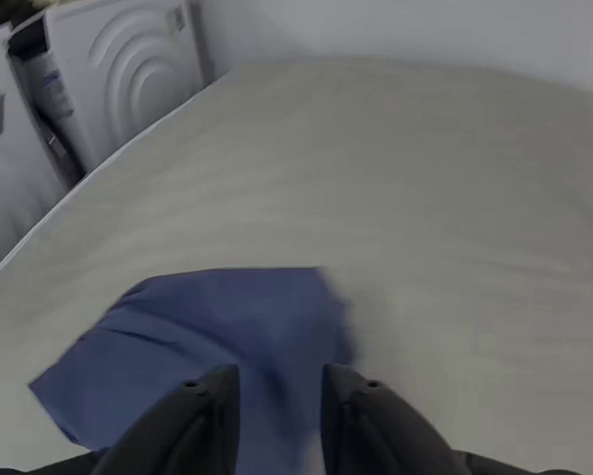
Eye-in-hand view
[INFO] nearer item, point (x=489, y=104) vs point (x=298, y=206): point (x=298, y=206)
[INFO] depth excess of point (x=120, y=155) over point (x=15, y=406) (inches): 13.0
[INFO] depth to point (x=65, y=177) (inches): 25.2
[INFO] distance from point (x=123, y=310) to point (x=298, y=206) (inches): 9.1
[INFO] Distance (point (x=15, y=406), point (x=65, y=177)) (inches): 22.7
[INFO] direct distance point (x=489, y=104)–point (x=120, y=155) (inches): 29.0
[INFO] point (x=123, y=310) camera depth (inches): 10.2
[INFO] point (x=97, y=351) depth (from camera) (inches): 9.1
